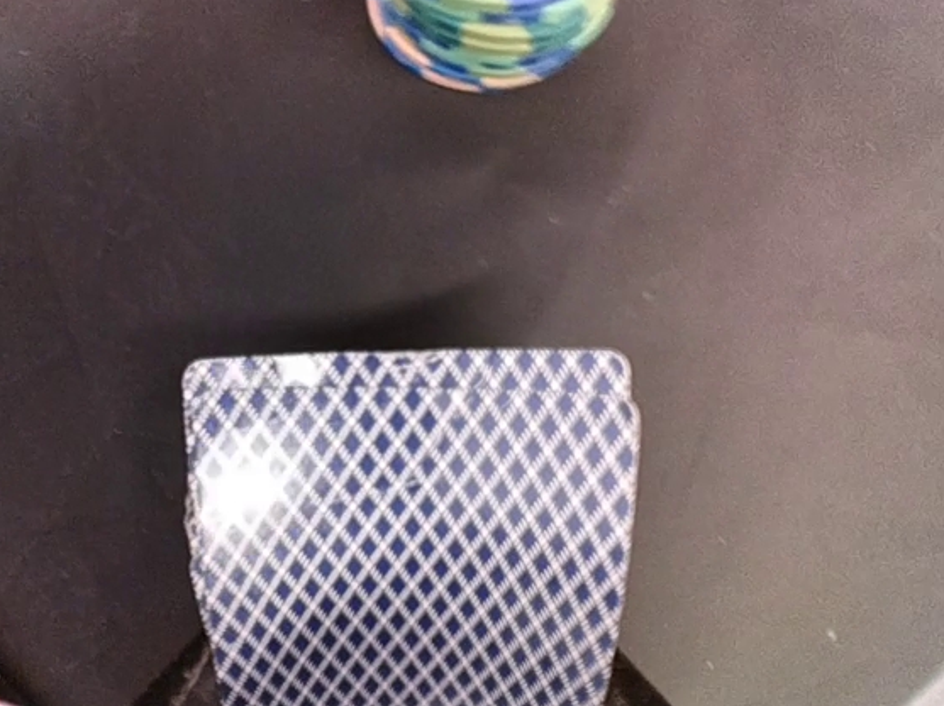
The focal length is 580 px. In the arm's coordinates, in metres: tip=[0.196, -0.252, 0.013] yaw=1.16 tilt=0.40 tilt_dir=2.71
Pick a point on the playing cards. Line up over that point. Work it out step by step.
Playing cards: at (409, 554)
Spot straight below the gripper: (402, 628)
Error right in the picture ≈ 0.000 m
Error up in the picture ≈ 0.027 m
Picture right, in the arm's axes = (cos(yaw), sin(yaw)) = (cos(1.16), sin(1.16)) = (0.399, 0.917)
Picture up, in the arm's axes = (-sin(yaw), cos(yaw)) = (-0.917, 0.399)
Move = error right × picture right + error up × picture up = 0.000 × (0.399, 0.917) + 0.027 × (-0.917, 0.399) = (-0.025, 0.011) m
Target = tip + move = (0.196, -0.252) + (-0.025, 0.011) = (0.171, -0.241) m
Distance to move = √((-0.025)² + 0.011²) = 0.027 m
Lined up to begin with (within 0.02 m)? 0.027 ≥ 0.02, so no
